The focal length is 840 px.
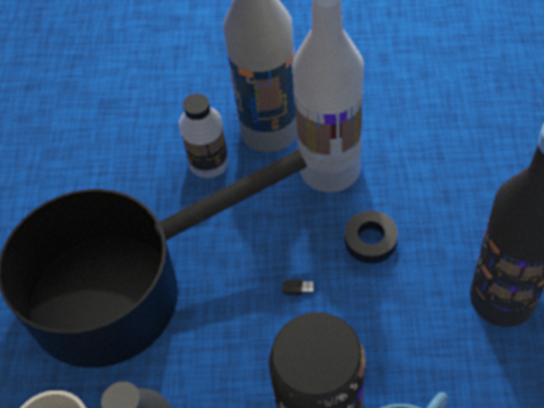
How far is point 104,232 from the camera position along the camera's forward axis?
3.278 ft

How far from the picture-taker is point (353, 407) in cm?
78.8

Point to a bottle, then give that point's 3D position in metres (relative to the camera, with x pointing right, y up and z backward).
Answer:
(260,52), at (-0.013, 0.165, -0.912)

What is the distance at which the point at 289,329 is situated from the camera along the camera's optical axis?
2.525 ft

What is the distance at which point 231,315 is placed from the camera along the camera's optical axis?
0.941 metres

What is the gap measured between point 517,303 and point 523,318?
0.048 metres

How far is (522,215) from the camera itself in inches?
29.32

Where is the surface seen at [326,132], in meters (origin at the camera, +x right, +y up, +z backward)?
(0.060, 0.079, -0.925)

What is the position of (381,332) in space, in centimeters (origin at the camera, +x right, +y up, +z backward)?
(12.0, -14.1, -91.6)

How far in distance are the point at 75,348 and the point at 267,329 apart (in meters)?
0.200

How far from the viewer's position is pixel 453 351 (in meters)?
0.897

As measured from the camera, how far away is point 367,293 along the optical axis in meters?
0.943

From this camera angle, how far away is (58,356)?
2.989 ft
